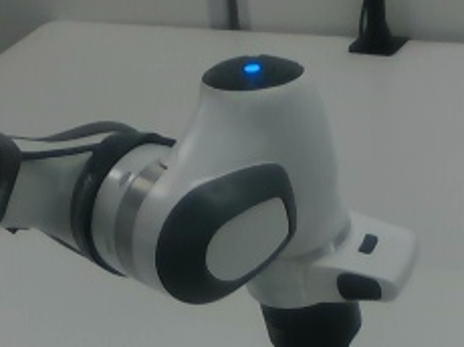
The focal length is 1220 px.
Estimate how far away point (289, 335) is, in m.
0.92
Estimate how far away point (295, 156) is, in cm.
82.3
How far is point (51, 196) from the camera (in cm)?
84.8
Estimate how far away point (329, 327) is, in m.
0.92
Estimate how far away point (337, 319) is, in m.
0.92
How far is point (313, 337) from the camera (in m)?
0.92
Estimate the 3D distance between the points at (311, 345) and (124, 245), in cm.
19.0
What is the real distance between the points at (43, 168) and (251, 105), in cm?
14.9
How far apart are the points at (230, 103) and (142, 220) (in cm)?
9.7
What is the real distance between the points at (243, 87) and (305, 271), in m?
0.15
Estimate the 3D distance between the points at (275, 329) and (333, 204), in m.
0.12
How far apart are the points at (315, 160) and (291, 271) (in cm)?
8.6
